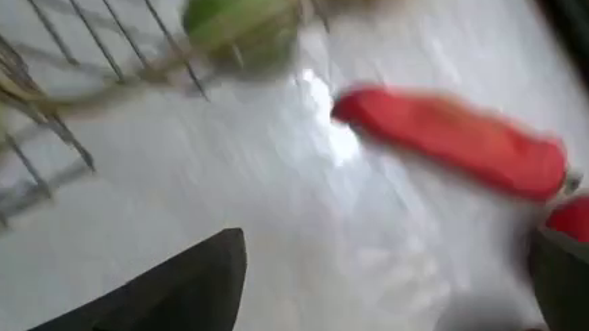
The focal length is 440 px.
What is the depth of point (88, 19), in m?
0.23
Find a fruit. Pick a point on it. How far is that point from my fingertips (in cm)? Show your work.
Where the fingertips would meet: pixel (386, 249), depth ≈ 10.9 cm
Fruit: pixel (242, 11), depth ≈ 20.7 cm
Ahead = object depth − fingertip depth = 20.7 − 10.9 = 9.8 cm
Right of the fingertips ≈ -5.9 cm
Down from the fingertips ≈ -9.6 cm
Distance = √(ahead² + right² + down²) = √(9.8² + (-5.9)² + (-9.6)²) = 14.9 cm
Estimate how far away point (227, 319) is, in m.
0.09
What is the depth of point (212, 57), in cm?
24.2
